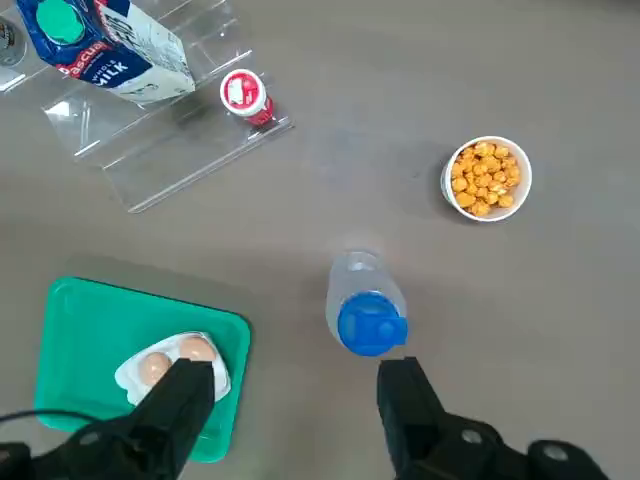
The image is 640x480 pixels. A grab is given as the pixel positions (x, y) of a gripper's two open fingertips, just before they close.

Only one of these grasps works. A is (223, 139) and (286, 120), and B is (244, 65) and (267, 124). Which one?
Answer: B

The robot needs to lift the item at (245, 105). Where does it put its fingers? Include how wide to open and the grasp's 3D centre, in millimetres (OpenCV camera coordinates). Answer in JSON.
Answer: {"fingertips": [[227, 117], [267, 78]], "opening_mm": 73, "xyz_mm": [-100, -193, 510]}

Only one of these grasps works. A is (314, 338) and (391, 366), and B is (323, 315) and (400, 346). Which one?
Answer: B

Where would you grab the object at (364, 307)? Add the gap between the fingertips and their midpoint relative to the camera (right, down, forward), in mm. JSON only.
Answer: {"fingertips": [[325, 326], [409, 303]], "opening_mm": 90, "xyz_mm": [46, 73, 400]}

